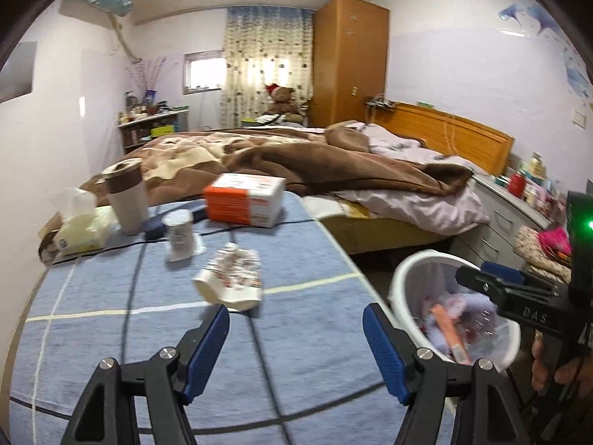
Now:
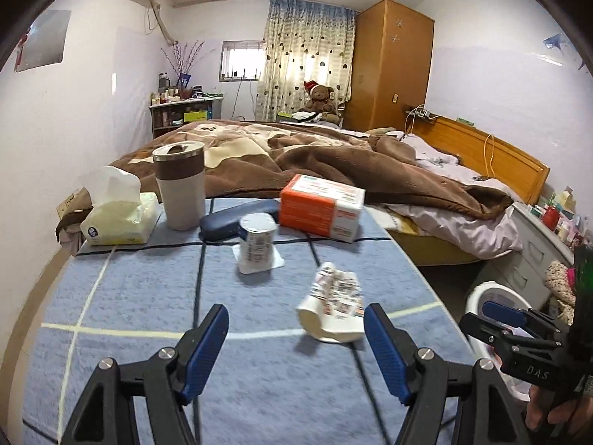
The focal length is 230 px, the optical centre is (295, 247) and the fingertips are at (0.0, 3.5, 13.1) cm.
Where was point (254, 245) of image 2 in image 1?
[174, 236]
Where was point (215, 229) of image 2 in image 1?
[153, 229]
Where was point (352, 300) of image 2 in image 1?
[250, 273]
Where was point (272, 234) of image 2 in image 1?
[192, 226]
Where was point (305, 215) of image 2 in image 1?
[226, 208]
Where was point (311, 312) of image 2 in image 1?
[203, 282]
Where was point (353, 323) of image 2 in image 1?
[248, 293]
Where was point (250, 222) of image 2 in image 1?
[171, 218]
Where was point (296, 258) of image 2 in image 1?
[217, 245]
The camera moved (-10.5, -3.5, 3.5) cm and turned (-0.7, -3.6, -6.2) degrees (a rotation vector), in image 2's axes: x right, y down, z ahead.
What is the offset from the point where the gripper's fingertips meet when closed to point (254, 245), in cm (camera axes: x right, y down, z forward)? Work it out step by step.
Same point in image 1: (174, 236)
Lens distortion: too large to triangulate
Depth by eye ~ 27.8 cm
Right of the camera = (x - centre x) * depth / focal length = (254 - 295) * 27.8 / 230 = -5.0 cm
Down from the camera = (y - centre y) * depth / focal length = (245 - 247) * 27.8 / 230 = -0.2 cm
From the fingertips = (right, down, depth) - fingertips = (-5.0, -0.2, 27.8) - (0.0, 3.5, 13.1) = (-5.0, -3.7, 14.7) cm
Between the fingers? no
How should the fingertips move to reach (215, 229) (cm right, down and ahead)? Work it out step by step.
Same point in image 1: (153, 229)
Lens distortion: too large to triangulate
Depth by eye ~ 33.1 cm
Right of the camera ~ -12.1 cm
Down from the camera ~ -2.7 cm
From the fingertips = (right, down, depth) - fingertips = (-12.1, -2.7, 33.1) - (0.0, 3.5, 13.1) = (-12.1, -6.2, 20.0) cm
Between the fingers? no
